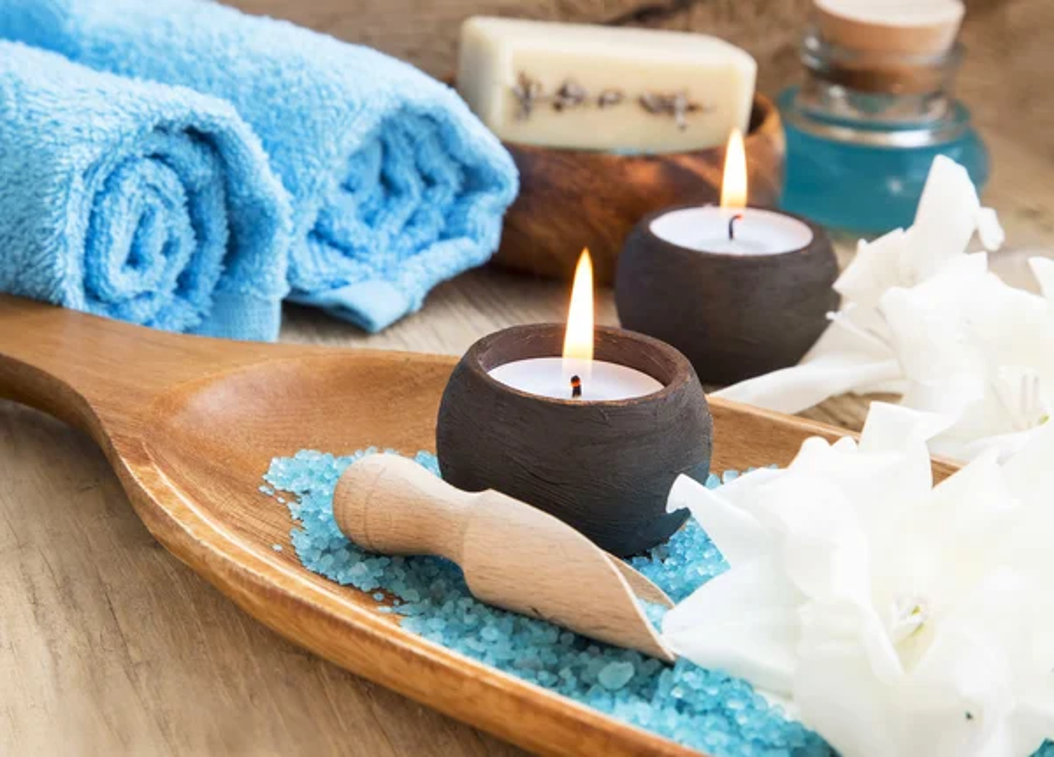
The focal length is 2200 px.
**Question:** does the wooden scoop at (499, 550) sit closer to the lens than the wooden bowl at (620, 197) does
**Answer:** Yes.

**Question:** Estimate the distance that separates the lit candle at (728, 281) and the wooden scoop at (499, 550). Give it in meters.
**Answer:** 0.160

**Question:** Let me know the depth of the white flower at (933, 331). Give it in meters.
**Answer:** 0.549

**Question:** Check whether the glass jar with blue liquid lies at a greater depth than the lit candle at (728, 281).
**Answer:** Yes.

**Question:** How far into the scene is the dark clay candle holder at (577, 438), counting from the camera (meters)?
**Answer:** 0.480

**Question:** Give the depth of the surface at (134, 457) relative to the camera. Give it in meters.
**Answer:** 0.503

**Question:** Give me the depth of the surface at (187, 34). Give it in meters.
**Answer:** 0.656

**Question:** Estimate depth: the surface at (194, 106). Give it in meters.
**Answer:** 0.599

